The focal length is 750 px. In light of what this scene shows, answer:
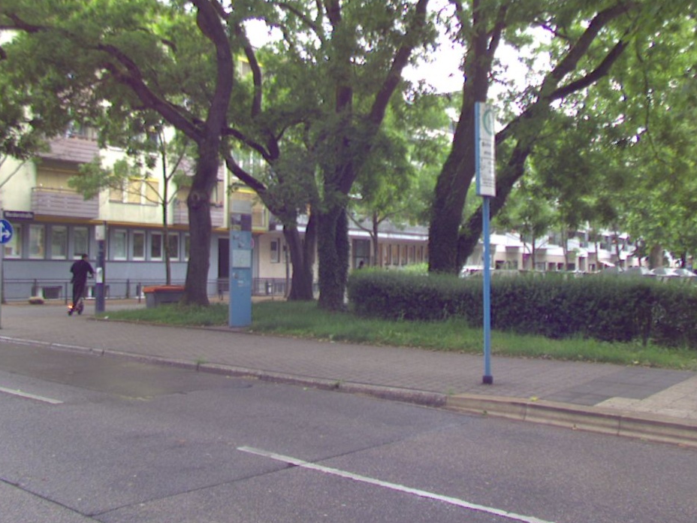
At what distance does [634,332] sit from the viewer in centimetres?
1397

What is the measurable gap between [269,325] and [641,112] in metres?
15.9

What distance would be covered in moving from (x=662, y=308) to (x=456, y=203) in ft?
26.8

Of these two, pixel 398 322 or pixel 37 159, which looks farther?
pixel 37 159

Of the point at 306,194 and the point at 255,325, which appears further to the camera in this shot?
the point at 306,194

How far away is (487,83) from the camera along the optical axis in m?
20.0

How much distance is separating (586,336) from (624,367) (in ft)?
6.87

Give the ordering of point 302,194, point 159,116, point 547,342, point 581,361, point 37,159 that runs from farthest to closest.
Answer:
1. point 37,159
2. point 159,116
3. point 302,194
4. point 547,342
5. point 581,361

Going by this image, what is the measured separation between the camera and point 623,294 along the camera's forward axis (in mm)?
13806

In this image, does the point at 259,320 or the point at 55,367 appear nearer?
the point at 55,367

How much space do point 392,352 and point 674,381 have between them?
183 inches

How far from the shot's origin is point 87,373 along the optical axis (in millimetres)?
10957

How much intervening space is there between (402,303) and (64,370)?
785cm

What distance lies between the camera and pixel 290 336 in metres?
15.0

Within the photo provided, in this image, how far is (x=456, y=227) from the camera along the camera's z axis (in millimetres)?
21638

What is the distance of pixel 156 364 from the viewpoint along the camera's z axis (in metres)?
12.2

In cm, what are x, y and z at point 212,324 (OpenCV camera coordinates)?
(-314, 142, 1723)

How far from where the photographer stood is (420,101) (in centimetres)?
2307

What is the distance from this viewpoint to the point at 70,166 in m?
38.7

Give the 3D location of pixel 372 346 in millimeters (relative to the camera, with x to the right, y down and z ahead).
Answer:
(425, 1477, 13527)

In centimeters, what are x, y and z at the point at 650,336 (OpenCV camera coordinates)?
(545, 130, 1382)

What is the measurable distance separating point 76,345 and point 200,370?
434cm

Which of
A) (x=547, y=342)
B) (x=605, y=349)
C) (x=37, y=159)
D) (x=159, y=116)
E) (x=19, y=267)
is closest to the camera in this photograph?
(x=605, y=349)
